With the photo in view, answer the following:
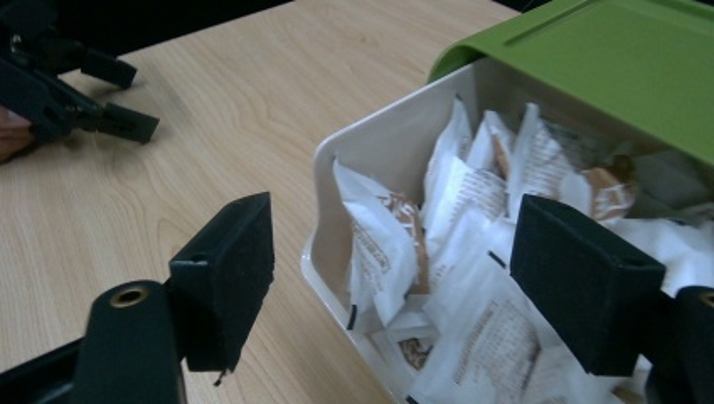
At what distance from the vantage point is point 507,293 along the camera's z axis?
0.481ft

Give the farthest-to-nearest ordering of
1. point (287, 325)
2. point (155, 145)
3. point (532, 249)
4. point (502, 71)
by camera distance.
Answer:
1. point (155, 145)
2. point (287, 325)
3. point (502, 71)
4. point (532, 249)

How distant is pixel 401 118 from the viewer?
0.155 metres

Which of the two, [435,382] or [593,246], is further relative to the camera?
[435,382]

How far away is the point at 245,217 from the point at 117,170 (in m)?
0.261

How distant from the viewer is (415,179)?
179 millimetres

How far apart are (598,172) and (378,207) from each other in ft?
0.294

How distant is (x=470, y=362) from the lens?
13.7 centimetres

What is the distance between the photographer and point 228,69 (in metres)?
0.377

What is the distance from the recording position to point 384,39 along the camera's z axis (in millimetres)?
416

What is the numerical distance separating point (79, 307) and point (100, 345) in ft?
0.687

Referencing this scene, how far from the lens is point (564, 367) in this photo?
0.420 feet

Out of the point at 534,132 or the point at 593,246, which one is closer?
the point at 593,246

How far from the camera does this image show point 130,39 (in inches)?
20.29

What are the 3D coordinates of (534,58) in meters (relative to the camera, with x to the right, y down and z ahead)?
(0.074, -0.060, 0.151)

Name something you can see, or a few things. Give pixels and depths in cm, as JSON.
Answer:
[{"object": "lid", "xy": [608, 51], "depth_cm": 15.8}, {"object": "packets", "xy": [472, 337], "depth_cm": 14.0}, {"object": "white wall", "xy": [379, 142], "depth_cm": 15.5}]

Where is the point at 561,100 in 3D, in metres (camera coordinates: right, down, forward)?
(0.101, -0.050, 0.177)

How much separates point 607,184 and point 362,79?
266 millimetres
